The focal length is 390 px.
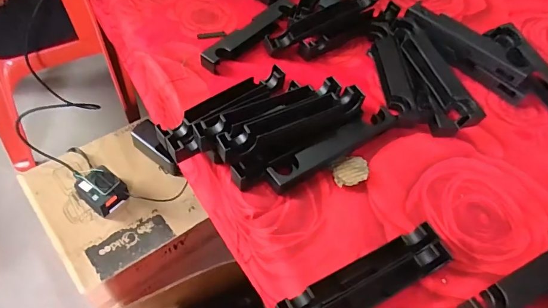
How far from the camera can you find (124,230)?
0.759 m

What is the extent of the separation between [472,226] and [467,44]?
0.970 feet

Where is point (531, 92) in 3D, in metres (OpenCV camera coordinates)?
(0.383, -0.090, 0.620)

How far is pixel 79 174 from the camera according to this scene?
804mm

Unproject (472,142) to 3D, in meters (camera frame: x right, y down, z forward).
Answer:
(0.274, -0.015, 0.565)

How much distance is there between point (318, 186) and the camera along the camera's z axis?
49.5cm

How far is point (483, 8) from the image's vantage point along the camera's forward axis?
0.743 meters

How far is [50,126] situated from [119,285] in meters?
0.702

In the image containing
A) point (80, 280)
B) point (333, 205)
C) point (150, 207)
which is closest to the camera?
point (333, 205)

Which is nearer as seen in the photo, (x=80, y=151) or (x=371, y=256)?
(x=371, y=256)

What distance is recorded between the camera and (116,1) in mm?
690

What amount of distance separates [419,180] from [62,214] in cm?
67.2

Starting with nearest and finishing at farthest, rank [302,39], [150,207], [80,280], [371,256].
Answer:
[371,256]
[302,39]
[80,280]
[150,207]

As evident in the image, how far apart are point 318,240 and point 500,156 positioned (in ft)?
0.959

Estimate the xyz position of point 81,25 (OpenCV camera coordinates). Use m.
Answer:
(-0.423, -0.282, 0.849)

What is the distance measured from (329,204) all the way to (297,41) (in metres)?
0.272

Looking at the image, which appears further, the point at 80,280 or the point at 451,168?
the point at 80,280

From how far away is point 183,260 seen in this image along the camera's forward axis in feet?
2.809

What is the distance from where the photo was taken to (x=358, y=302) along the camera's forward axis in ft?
1.344

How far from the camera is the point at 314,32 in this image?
0.628 meters

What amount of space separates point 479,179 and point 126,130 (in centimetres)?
74.7

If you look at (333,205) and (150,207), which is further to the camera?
(150,207)

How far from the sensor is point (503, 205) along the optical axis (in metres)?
0.507
